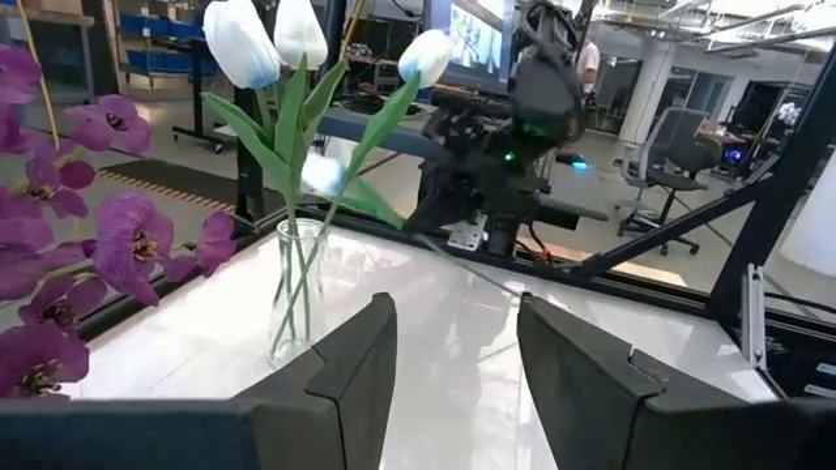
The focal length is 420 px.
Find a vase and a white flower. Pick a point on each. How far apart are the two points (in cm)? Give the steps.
Vase: at (297, 321), depth: about 41.4 cm
White flower: at (242, 50), depth: about 23.6 cm
Offset across the image: about 18.8 cm
Depth offset = 41.4 - 23.6 = 17.8 cm
Straight-line distance = sqrt(offset across the image^2 + depth offset^2) = sqrt(18.8^2 + 17.8^2) = 25.9 cm
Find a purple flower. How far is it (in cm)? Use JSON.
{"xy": [111, 122], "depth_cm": 21.5}
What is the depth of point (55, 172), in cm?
20.0
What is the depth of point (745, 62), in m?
4.00
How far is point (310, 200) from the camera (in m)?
0.81
